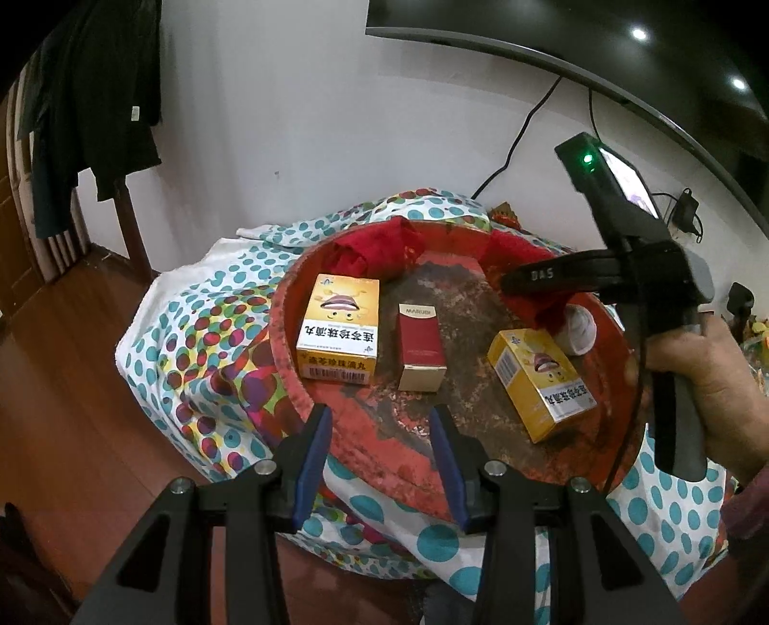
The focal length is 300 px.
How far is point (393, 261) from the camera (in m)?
0.263
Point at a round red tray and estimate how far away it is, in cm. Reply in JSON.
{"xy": [380, 439], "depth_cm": 17.3}
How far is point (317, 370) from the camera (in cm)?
19.0
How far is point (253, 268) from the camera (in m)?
0.543
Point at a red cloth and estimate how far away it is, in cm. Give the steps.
Location: (383, 250)
Endpoints: (365, 227), (379, 279)
Apparent span = √((379 − 365)² + (279 − 227)²) = 54 px
True span ≈ 4.8 cm
Distance = focal length × true span ÷ apparent span = 300 × 4.8 ÷ 54 = 26.7 cm
